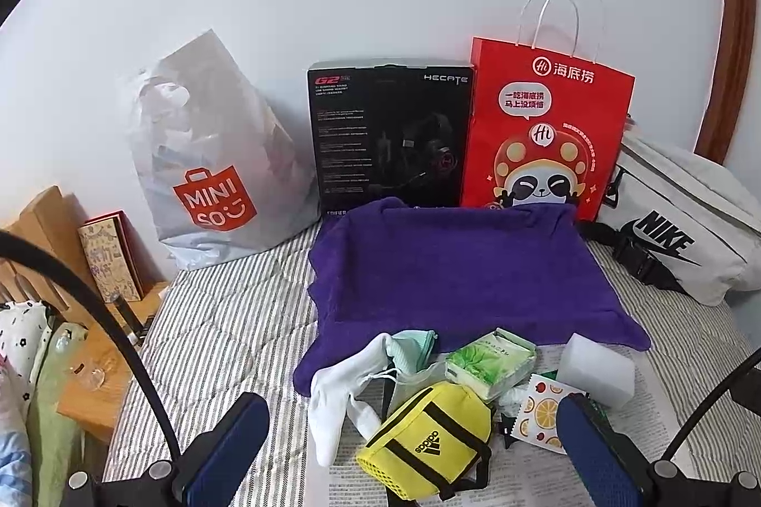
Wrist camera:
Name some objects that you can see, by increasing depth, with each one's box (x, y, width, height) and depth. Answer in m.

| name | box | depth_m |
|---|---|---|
| yellow adidas bag | [355, 381, 137, 119] | 0.263 |
| fruit patterned card | [511, 374, 74, 80] | 0.282 |
| white foam block | [557, 334, 79, 75] | 0.290 |
| green tissue pack | [445, 328, 91, 74] | 0.291 |
| white plastic bag | [129, 31, 189, 239] | 0.328 |
| red paper bag | [173, 166, 83, 66] | 0.350 |
| red paper bag | [461, 37, 173, 183] | 0.402 |
| black headset box | [308, 59, 166, 154] | 0.409 |
| purple towel | [293, 198, 358, 198] | 0.434 |

